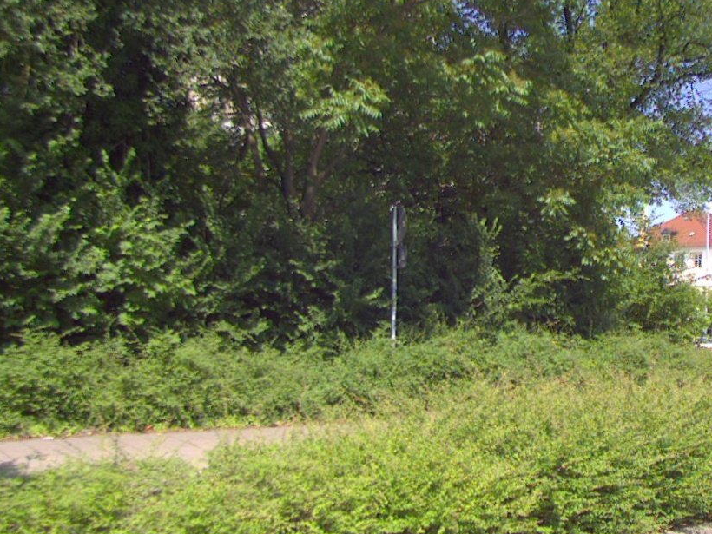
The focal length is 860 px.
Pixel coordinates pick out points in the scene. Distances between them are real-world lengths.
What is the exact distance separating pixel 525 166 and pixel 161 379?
809 cm

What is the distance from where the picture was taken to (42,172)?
12853 mm

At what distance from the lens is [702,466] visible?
19.9 feet

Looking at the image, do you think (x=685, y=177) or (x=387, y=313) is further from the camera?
(x=685, y=177)

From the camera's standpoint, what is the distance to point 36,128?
13.0 meters

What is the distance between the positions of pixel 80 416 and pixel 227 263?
410 cm

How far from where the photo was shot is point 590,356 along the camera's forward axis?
15.5 metres

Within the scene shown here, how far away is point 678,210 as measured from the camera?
2371cm

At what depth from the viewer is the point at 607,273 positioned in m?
17.6

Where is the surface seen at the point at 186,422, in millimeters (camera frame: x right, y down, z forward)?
(-2028, 1824, 10736)

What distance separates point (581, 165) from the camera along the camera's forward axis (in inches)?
637

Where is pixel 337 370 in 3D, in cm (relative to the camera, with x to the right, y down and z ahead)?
(-24, 140, 1225)

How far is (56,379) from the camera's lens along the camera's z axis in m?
10.0

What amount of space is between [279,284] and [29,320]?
3.79m

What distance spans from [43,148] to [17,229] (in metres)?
1.10

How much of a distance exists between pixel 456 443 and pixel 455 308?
31.5ft

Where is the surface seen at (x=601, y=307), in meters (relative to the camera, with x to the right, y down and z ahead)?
(5.15, 0.80, 17.58)

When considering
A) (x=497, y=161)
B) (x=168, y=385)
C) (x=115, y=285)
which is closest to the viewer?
(x=168, y=385)

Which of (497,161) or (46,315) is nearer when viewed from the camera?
(46,315)

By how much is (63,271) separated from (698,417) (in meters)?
8.12

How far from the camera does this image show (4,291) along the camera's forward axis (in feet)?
36.9

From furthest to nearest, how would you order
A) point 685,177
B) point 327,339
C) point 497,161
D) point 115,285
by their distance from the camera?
point 685,177 → point 497,161 → point 327,339 → point 115,285

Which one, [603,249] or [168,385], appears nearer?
[168,385]
